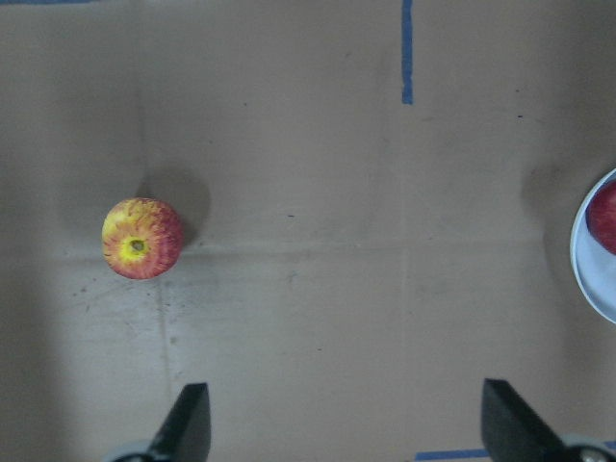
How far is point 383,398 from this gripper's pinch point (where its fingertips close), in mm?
340

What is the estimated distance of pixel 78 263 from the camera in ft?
1.432

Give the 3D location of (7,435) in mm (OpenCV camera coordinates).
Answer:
(-317, 213, 465)

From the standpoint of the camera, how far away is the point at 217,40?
1.328 feet

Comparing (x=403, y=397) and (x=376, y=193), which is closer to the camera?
(x=376, y=193)

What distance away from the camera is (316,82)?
0.414 meters

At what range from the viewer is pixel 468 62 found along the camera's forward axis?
0.415 meters

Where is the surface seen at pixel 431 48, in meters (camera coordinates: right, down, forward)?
(0.113, -0.170, 0.412)

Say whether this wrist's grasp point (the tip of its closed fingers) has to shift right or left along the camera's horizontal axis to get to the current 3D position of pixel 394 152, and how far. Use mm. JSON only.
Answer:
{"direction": "right", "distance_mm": 69}

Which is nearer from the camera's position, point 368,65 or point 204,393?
point 204,393

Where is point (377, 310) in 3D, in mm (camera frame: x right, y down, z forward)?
(70, 79, 455)

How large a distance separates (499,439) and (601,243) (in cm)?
35.7

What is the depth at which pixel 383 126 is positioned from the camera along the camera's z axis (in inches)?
16.65

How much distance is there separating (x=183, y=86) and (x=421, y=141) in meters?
0.228

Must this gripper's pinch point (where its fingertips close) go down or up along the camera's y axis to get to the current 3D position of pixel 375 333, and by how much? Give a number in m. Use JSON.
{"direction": "down", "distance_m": 0.046}

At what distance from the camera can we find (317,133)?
422mm

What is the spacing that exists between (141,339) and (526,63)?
1.508 ft

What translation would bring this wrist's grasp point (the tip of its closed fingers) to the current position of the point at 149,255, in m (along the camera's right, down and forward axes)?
(-0.147, -0.038, 0.216)

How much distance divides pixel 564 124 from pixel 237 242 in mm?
336

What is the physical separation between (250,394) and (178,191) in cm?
22.1

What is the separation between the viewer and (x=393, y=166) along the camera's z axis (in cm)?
43.0

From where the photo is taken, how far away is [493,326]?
0.462 meters

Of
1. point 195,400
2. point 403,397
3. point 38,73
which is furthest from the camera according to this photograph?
point 403,397

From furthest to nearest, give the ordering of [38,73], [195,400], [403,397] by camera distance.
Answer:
1. [403,397]
2. [38,73]
3. [195,400]

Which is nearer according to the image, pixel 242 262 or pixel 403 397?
pixel 242 262

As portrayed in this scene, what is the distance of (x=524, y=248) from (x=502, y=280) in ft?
0.125

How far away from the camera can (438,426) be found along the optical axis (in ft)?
1.575
